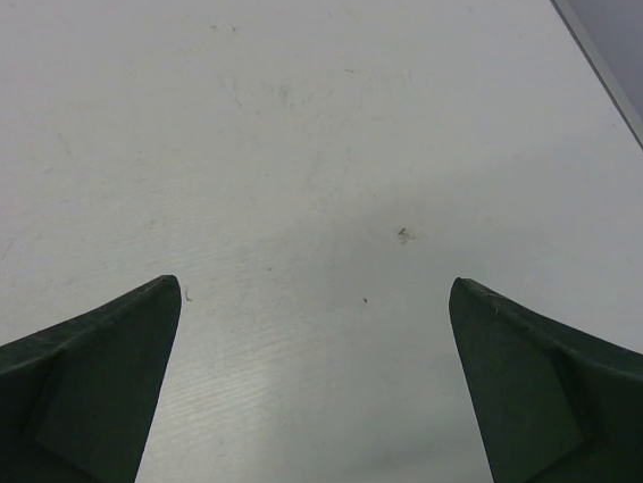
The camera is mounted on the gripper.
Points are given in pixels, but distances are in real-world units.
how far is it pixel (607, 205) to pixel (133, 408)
roughly 30.3cm
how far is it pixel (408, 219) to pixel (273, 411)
roughly 14.3cm
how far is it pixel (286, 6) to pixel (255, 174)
roughly 15.7cm
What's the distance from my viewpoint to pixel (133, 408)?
Looks like 11.4cm.
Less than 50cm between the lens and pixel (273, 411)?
Yes
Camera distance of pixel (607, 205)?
The camera is 29.2cm from pixel (607, 205).
